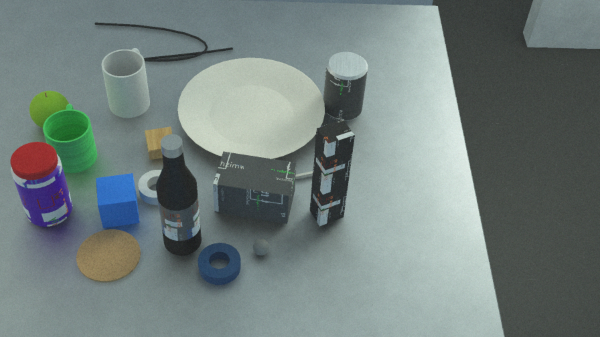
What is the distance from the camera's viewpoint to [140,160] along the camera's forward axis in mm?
1388

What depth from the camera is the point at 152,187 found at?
53.12 inches

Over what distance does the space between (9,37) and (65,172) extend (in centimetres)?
39.4

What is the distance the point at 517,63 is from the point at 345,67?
1.51m

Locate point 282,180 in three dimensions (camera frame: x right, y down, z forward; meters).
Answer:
(-0.027, 0.020, 1.275)

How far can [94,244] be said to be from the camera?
4.143 ft

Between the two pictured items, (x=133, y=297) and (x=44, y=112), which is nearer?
(x=133, y=297)

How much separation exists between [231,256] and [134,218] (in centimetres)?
17.6

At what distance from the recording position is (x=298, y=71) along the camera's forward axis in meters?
1.52

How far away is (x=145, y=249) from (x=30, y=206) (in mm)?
189

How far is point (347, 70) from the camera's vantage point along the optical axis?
1.40 m

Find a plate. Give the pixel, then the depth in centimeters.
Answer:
(251,108), 147.8 centimeters

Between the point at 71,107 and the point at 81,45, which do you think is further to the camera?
the point at 81,45

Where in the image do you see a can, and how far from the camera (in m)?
[345,85], 1.402 m

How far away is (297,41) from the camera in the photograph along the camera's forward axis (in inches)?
63.68

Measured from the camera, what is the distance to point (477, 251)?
129.1 centimetres

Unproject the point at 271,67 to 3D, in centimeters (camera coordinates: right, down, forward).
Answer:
(-5.5, -19.5, 153.3)

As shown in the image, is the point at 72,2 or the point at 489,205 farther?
the point at 489,205

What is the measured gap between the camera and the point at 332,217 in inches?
51.52
